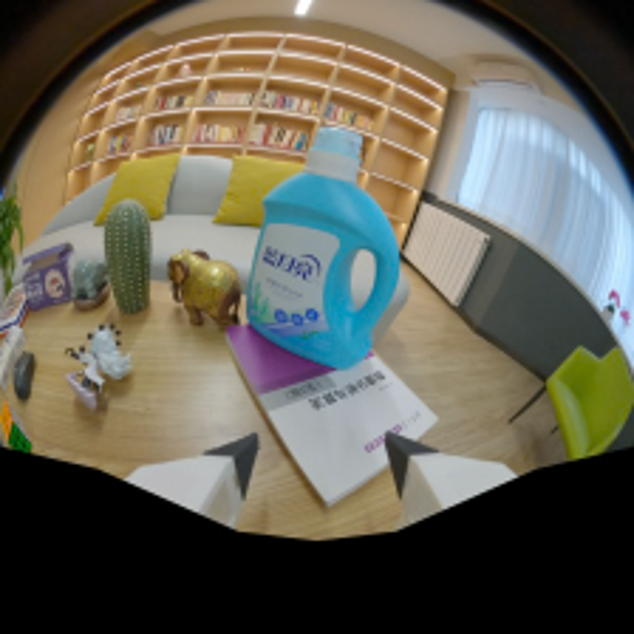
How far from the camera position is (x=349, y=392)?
0.295 meters

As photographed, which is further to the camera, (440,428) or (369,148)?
(369,148)

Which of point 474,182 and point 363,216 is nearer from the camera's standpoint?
point 363,216

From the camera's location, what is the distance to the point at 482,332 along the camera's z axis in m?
1.619

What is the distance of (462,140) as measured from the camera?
1689 mm

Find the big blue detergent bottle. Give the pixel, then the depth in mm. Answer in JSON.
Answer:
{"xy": [318, 267], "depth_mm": 258}

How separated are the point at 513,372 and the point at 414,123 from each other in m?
2.492

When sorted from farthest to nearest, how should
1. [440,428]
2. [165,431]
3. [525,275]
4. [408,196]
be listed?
[408,196]
[525,275]
[440,428]
[165,431]

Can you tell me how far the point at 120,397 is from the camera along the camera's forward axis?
0.210 meters

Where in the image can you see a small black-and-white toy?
[97,363]

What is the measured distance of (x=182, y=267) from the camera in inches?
11.90

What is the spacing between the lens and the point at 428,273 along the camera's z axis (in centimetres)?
211.6

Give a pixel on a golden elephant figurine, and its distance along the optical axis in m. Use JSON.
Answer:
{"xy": [208, 287], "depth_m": 0.309}

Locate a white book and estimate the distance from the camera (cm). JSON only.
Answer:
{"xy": [346, 420], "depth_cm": 26.0}

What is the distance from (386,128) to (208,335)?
2.722 metres

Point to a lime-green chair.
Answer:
(592, 403)

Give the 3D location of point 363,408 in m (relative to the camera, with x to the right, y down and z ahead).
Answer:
(0.055, 0.107, 0.277)

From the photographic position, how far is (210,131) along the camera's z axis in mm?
1642

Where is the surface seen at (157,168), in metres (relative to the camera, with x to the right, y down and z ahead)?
(-0.779, -0.733, 0.832)

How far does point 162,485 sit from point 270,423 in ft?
0.657

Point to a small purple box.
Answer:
(46, 273)

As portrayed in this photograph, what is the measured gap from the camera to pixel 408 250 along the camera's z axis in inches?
93.60

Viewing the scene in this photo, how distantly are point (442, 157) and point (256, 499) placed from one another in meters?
2.984
